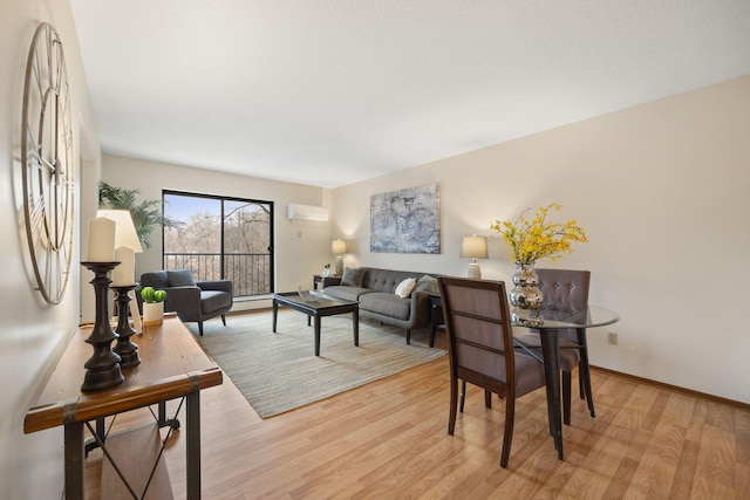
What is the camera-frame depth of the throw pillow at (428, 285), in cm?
381.3
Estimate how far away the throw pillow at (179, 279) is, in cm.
404.3
